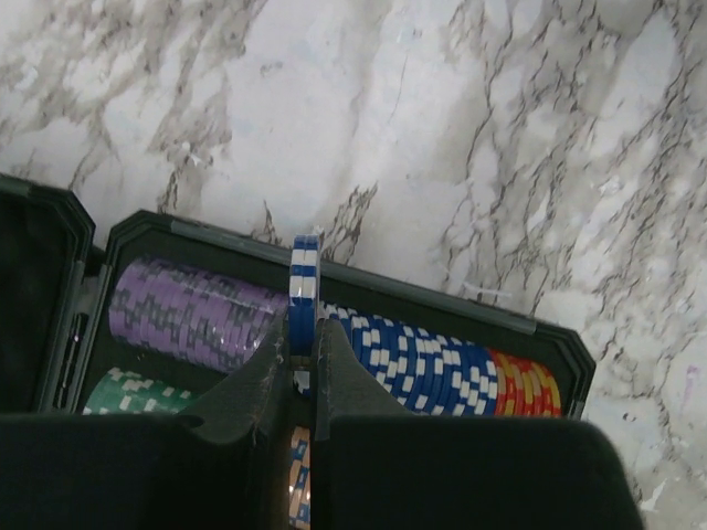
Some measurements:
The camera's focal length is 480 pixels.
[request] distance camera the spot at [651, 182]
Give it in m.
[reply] about 0.241 meters
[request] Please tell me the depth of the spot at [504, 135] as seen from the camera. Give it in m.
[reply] about 0.244 meters
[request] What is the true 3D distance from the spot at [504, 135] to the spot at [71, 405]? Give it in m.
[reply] about 0.239 meters
